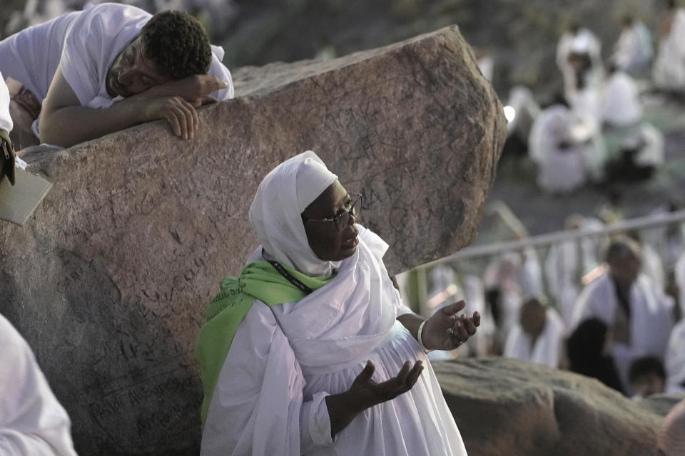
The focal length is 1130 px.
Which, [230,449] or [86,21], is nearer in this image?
[230,449]

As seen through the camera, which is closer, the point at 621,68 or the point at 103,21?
the point at 103,21

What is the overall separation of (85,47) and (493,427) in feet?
7.33

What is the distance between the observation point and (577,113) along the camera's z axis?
18266 millimetres

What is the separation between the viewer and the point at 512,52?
24.2 meters

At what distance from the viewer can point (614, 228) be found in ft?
32.2

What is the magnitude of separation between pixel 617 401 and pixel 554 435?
1.92ft

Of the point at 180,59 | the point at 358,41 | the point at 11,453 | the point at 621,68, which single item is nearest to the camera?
the point at 11,453

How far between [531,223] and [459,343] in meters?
14.2

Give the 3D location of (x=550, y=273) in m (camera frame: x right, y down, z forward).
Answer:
(1.99, 0.44, 10.82)

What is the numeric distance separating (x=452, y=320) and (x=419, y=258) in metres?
1.56

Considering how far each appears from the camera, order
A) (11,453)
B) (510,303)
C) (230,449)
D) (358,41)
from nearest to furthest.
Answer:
(11,453), (230,449), (510,303), (358,41)

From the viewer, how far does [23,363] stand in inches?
96.4

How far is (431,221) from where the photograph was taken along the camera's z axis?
4.84 metres

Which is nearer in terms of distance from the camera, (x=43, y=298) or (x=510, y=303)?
(x=43, y=298)

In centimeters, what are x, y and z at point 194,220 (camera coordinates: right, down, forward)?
(-55, -3, 422)

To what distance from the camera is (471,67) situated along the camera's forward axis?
4871 mm

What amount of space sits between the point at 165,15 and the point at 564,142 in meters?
14.6

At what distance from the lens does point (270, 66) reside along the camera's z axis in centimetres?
568

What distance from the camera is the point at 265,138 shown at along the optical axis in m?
4.38

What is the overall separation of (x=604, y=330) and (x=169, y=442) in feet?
15.5

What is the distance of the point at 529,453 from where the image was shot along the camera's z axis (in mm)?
4781

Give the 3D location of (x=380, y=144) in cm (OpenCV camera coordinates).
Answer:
(16, -34, 470)
